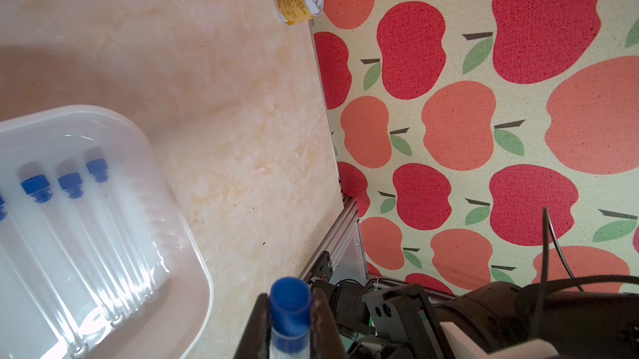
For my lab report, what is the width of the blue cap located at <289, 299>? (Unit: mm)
13 millimetres
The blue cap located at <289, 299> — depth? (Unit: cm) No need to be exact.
9 centimetres
